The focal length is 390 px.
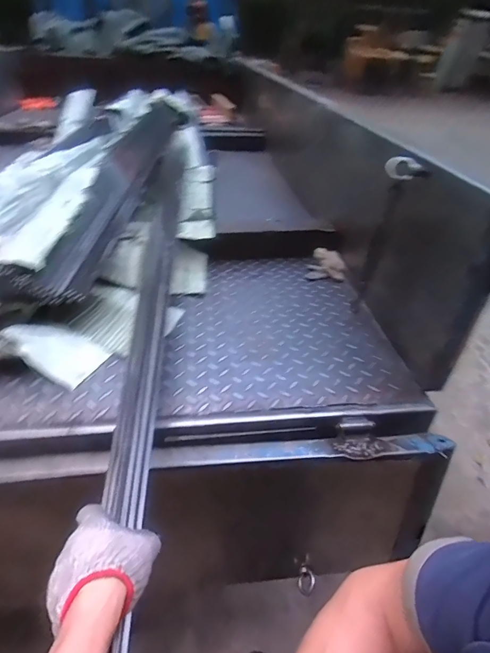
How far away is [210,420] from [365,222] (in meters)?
0.724

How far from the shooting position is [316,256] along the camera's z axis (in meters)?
1.154

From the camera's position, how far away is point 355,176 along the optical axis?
1039 millimetres

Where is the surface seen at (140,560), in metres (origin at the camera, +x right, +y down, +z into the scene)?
(-0.101, 0.226, 0.372)

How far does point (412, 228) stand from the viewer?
903 millimetres

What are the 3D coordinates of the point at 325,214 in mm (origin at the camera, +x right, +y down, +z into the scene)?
(271, -377, 1299)

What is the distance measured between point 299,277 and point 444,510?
1147mm

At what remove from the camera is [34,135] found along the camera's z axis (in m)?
1.988

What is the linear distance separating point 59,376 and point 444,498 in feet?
5.023

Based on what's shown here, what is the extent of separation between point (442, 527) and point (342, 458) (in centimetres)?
115.2

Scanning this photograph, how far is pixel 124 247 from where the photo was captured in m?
1.040

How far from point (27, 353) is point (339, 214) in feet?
3.115

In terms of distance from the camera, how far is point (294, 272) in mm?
1142

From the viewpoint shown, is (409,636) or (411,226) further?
(411,226)

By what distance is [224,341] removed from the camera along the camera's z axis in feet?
2.829

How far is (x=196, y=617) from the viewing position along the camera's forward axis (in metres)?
1.167

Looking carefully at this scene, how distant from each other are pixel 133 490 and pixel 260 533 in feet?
1.621

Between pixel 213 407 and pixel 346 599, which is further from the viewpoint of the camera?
pixel 213 407

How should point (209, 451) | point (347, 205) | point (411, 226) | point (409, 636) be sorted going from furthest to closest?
point (347, 205)
point (411, 226)
point (209, 451)
point (409, 636)

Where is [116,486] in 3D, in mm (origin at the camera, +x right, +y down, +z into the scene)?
(-158, 197, 475)

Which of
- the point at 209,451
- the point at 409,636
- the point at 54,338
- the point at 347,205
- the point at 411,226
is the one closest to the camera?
the point at 409,636

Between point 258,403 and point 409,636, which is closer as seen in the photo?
point 409,636

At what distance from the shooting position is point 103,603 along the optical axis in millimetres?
320
